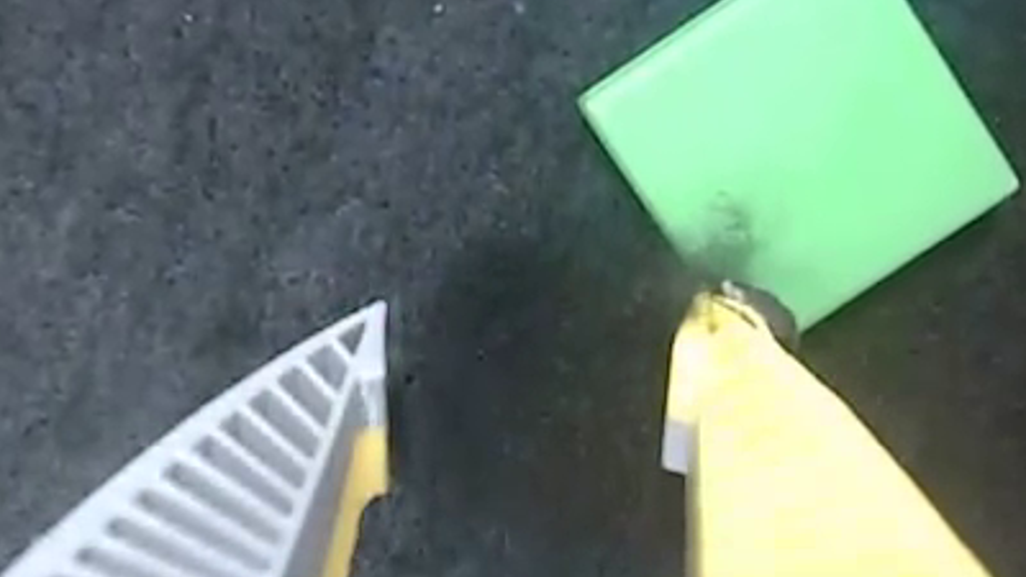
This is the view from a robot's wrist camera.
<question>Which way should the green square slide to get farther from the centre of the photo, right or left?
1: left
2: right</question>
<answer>2: right</answer>
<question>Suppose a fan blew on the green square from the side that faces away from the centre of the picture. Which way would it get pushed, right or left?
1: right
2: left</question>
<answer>2: left</answer>
